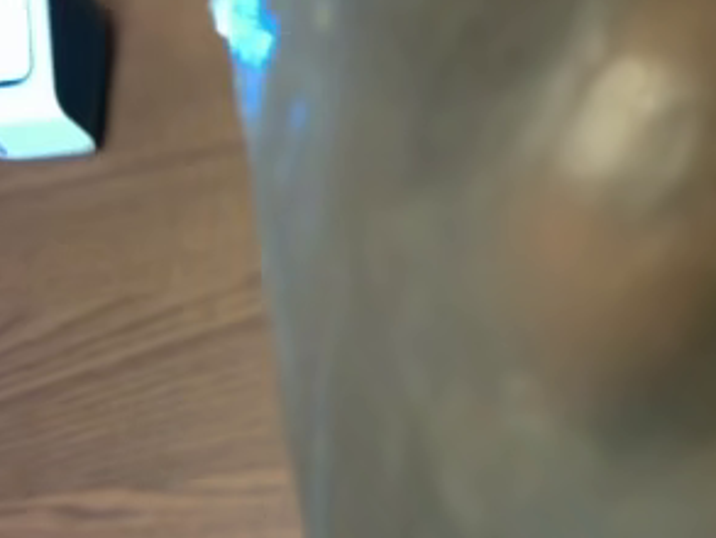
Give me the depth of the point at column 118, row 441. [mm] 529
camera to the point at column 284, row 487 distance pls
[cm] 48.0
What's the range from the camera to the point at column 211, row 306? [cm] 52.4
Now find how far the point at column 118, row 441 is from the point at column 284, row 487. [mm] 117
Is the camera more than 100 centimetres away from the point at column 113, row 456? no
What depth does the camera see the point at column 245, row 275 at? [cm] 51.9
